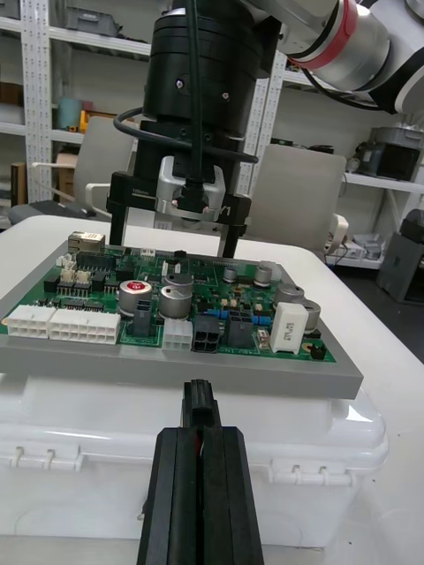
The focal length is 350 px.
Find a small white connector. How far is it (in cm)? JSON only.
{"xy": [174, 334], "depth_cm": 16.9}
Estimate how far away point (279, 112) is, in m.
2.817
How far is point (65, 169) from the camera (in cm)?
235.7
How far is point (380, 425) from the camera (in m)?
0.198
